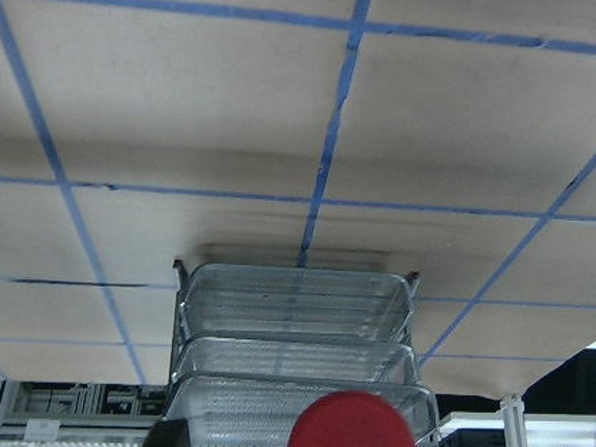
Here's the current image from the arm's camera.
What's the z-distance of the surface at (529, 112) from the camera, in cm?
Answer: 48.5 centimeters
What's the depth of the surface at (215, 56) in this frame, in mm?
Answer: 420 millimeters
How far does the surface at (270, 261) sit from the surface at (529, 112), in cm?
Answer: 29.0 centimeters
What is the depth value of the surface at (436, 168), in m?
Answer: 0.539 meters
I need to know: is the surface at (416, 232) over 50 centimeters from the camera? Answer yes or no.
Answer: Yes
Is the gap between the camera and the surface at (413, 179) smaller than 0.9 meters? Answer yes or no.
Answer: Yes
